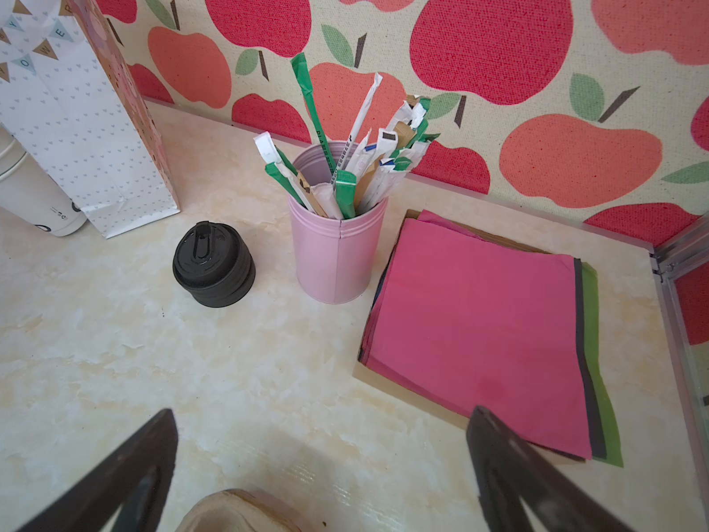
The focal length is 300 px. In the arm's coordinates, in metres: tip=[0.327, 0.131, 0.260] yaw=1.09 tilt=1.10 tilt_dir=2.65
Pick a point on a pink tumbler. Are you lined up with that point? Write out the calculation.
Pink tumbler: pixel (333, 244)
Going straight down, the gripper lands at: (317, 472)
Gap right in the picture ≈ 0.014 m
Gap up in the picture ≈ 0.168 m
Picture right, in the arm's axes = (cos(yaw), sin(yaw)) = (cos(1.09), sin(1.09)) = (0.462, 0.887)
Picture up, in the arm's axes = (-sin(yaw), cos(yaw)) = (-0.887, 0.462)
Move = gap right * picture right + gap up * picture up = 0.014 * (0.462, 0.887) + 0.168 * (-0.887, 0.462) = (-0.143, 0.090) m
Target = tip + move = (0.327, 0.131) + (-0.143, 0.090) = (0.184, 0.221) m
Length of the move = sqrt((-0.143)^2 + 0.090^2) = 0.169 m
Lined up (within 0.02 m)? 0.169 >= 0.02, so no
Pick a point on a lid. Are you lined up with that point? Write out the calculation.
Lid: pixel (208, 248)
Going straight down, the gripper lands at: (317, 472)
Gap right in the picture ≈ -0.133 m
Gap up in the picture ≈ 0.207 m
Picture right, in the arm's axes = (cos(yaw), sin(yaw)) = (cos(1.09), sin(1.09)) = (0.462, 0.887)
Picture up, in the arm's axes = (-sin(yaw), cos(yaw)) = (-0.887, 0.462)
Move = gap right * picture right + gap up * picture up = -0.133 * (0.462, 0.887) + 0.207 * (-0.887, 0.462) = (-0.245, -0.022) m
Target = tip + move = (0.327, 0.131) + (-0.245, -0.022) = (0.082, 0.109) m
Length of the move = sqrt((-0.245)^2 + (-0.022)^2) = 0.246 m
Lined up (within 0.02 m)? 0.246 >= 0.02, so no
